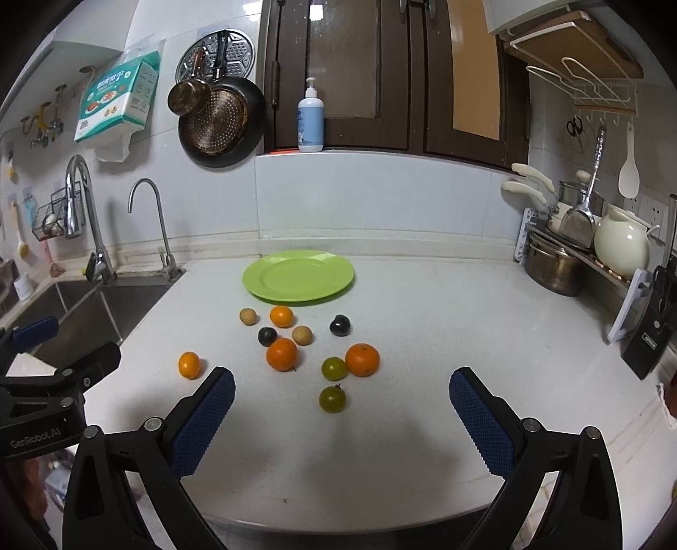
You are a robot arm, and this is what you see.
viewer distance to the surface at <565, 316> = 40.4 cm
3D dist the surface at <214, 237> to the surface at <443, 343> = 57.2 cm
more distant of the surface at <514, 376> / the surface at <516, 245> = the surface at <516, 245>
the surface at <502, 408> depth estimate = 7.0 cm
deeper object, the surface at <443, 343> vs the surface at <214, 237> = the surface at <214, 237>
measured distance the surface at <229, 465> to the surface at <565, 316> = 63.3 cm
